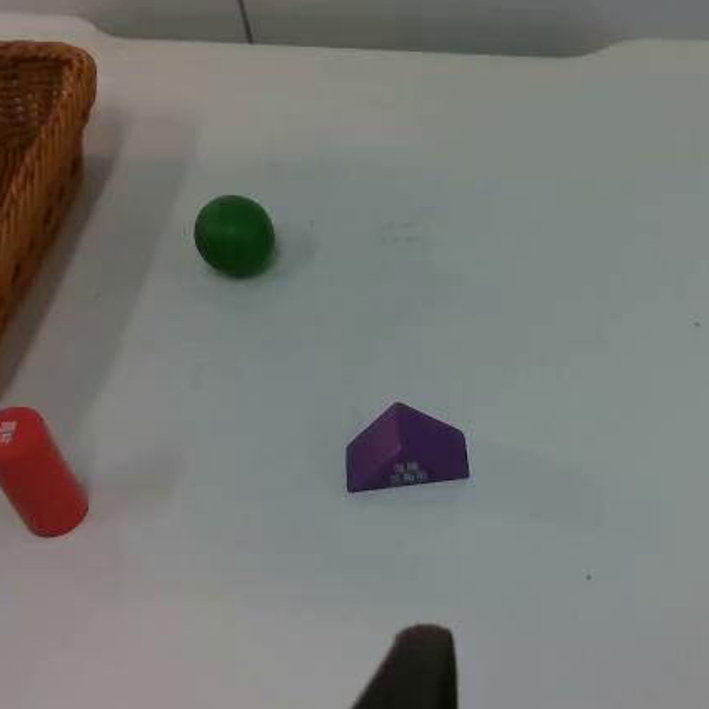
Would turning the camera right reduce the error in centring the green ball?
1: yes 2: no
2
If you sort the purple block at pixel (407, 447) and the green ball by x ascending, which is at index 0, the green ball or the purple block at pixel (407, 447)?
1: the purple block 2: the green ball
2
